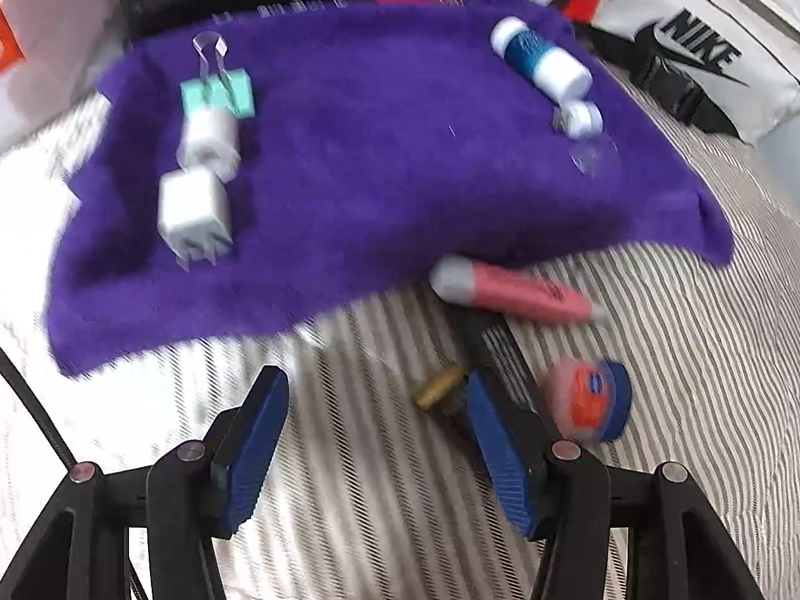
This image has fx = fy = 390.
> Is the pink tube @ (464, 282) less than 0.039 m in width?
Yep
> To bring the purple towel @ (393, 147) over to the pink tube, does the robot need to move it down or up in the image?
down
